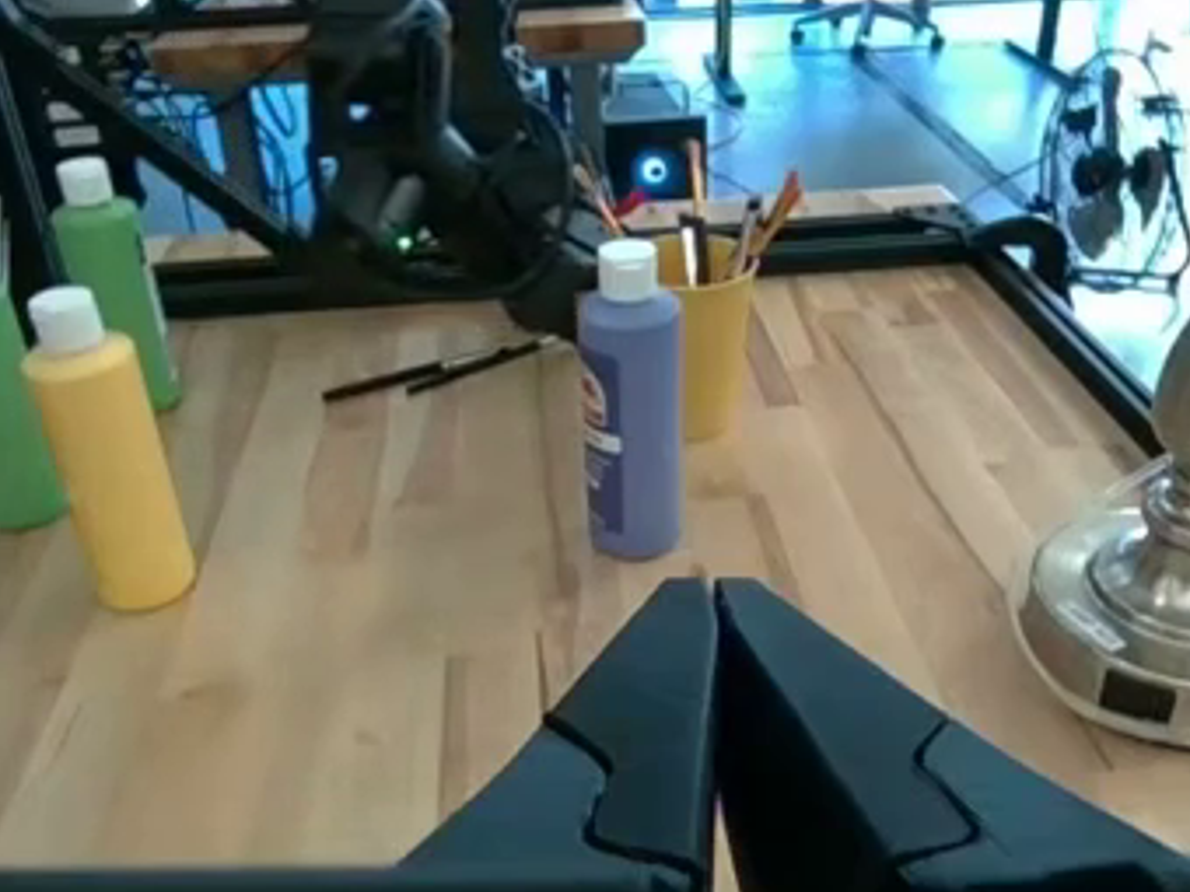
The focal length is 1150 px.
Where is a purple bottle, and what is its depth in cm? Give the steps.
Location: (635, 316)
Opposite edges: (586, 400), (680, 400)
Size in pixels = 680 - 586 = 94 px
Physical size ≈ 4.6 cm
Depth = focal length · physical size / size in pixels = 1150 · 4.6 / 94 = 56.3 cm
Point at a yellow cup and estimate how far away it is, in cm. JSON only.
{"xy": [719, 306], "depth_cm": 64.1}
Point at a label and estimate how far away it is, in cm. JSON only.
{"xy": [603, 414], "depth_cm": 55.6}
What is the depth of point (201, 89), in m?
1.657
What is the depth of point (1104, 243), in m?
2.568
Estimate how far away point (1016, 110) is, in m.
3.818
